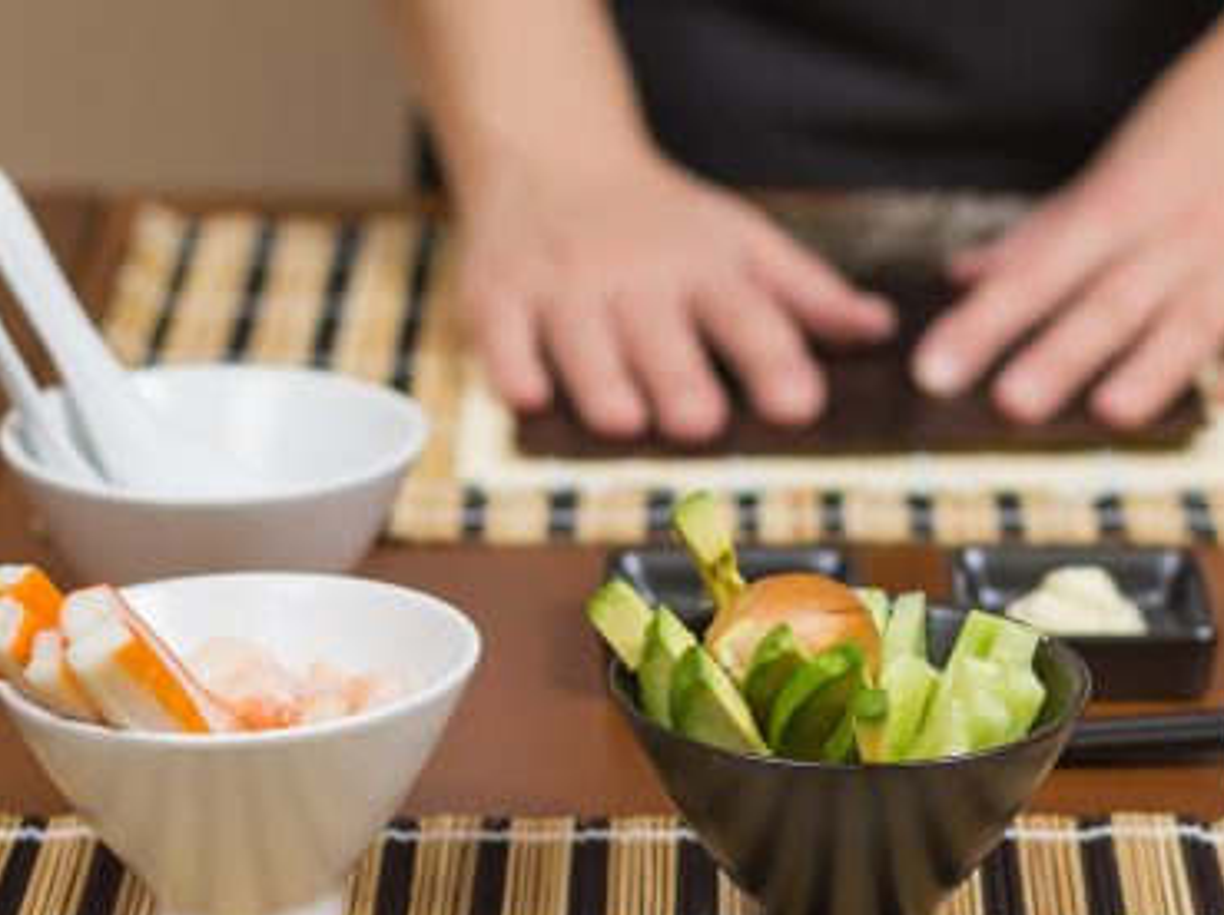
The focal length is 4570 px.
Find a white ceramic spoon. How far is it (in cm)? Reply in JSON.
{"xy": [87, 353], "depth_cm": 119.1}
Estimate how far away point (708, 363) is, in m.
1.389
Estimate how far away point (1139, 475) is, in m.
1.341
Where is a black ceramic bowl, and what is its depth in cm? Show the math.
Location: (857, 823)
Edges: (714, 856), (1056, 760)
Size in the image = √((1056 − 714)² + (856 − 760)²) = 355 px
Physical size ≈ 7.8 cm
Depth = focal length × physical size ÷ size in the image = 4570 × 7.8 ÷ 355 = 100.4 cm
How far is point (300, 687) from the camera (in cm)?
103.5
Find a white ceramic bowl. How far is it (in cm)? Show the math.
Location: (263, 787)
Edges: (137, 873), (432, 598)
Size in the image = √((432 − 137)² + (873 − 598)²) = 403 px
Physical size ≈ 8.9 cm
Depth = focal length × physical size ÷ size in the image = 4570 × 8.9 ÷ 403 = 100.9 cm
